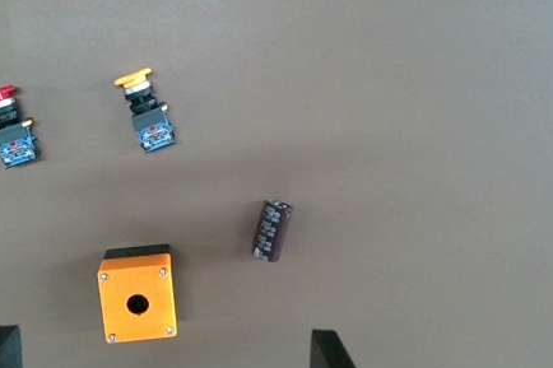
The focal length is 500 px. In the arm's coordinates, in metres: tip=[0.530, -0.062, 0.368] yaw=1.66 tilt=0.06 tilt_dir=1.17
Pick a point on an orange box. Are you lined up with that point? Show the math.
Orange box: pixel (138, 298)
Where the gripper would land: (170, 168)
Gap right in the picture ≈ -0.036 m
Gap up in the picture ≈ -0.128 m
Picture right, in the arm's axes = (cos(yaw), sin(yaw)) = (cos(1.66), sin(1.66)) = (-0.089, 0.996)
Picture up, in the arm's axes = (-sin(yaw), cos(yaw)) = (-0.996, -0.089)
Move = gap right × picture right + gap up × picture up = -0.036 × (-0.089, 0.996) + (-0.128) × (-0.996, -0.089) = (0.131, -0.024) m
New position = tip + move = (0.530, -0.062) + (0.131, -0.024) = (0.661, -0.086) m
Length of the move = √(0.131² + (-0.024)²) = 0.133 m
Lined up (within 0.02 m)? 0.133 ≥ 0.02, so no
